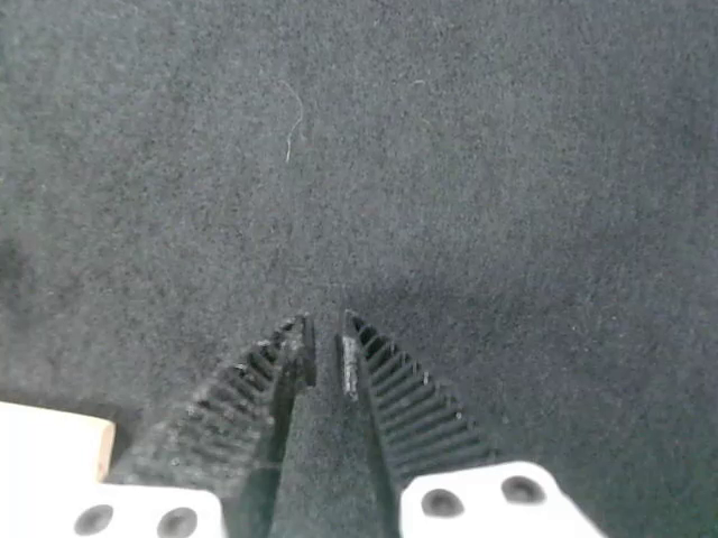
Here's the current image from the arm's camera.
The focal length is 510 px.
Q1. Has the point at <80, 350> got more than 6.3 cm of space between it and the camera?
A1. Yes.

Q2. the point at <336, 63> further than 30 cm from cam
A2. No.

Q3. From the point at <571, 45>, how far is the point at <129, 323>, in centimeters? No need to be exact.
A3. Approximately 15 cm.

Q4. How far do you reckon the point at <53, 300> is from the point at <35, 70>, in centimeters? No need to be exact.
A4. Roughly 6 cm.

Q5. Give me the depth of the point at <35, 70>. Report lengths in centimeters. No need to be exact.
A5. It's roughly 14 cm from the lens.

Q6. Tell me the distance from the viewpoint to the point at <129, 323>. Report lengths in centimeters. No need to be exact.
A6. Its depth is about 14 cm.

Q7. Need depth of the point at <232, 121> from the camera. Report lengths in centimeters. No need to be exact.
A7. It's roughly 14 cm from the lens.

